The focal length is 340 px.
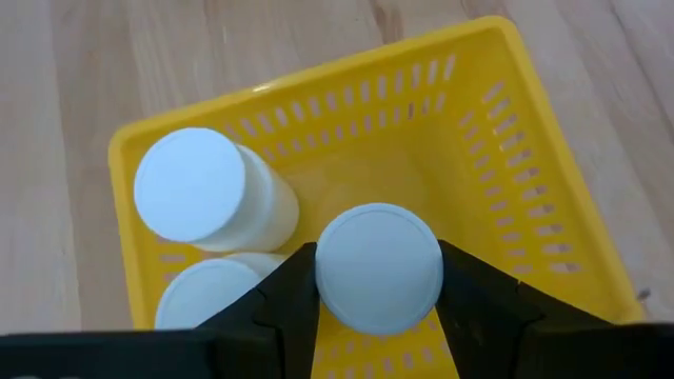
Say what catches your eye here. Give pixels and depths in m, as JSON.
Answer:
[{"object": "white pill bottle", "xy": [379, 267], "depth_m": 0.084}, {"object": "round white cap", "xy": [329, 276], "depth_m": 0.084}, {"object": "basket", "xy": [495, 179], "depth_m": 0.143}]

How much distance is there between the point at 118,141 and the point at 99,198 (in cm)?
7.6

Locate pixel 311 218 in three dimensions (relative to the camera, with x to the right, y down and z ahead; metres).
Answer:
(-0.014, 0.012, 0.161)

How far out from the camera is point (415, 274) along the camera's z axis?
0.084 m

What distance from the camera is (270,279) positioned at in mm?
78

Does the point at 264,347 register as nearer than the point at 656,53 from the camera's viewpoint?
Yes

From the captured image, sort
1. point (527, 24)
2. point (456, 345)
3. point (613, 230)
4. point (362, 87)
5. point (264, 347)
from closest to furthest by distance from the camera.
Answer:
point (264, 347) → point (456, 345) → point (362, 87) → point (613, 230) → point (527, 24)

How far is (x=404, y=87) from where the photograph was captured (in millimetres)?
136

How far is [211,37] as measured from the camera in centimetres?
18.4

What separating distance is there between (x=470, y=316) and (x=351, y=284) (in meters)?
0.028

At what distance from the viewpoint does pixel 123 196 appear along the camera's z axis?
0.358 ft

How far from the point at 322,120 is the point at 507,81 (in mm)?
70

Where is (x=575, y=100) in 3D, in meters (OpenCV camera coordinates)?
(0.112, -0.044, 0.161)

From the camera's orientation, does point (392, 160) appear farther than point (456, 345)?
Yes

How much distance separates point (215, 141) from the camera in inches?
3.75

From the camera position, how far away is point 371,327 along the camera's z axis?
0.274 ft

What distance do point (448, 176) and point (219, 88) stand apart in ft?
0.407

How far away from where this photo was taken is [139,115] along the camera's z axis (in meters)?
0.179
